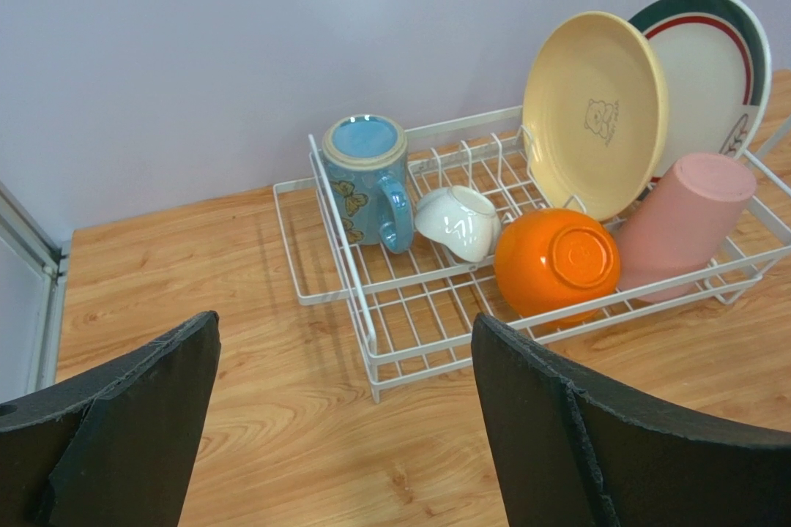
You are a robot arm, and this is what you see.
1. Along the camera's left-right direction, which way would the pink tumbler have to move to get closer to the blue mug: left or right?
left
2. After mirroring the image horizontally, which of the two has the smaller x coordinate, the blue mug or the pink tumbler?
the pink tumbler
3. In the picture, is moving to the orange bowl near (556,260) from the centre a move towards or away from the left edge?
away from
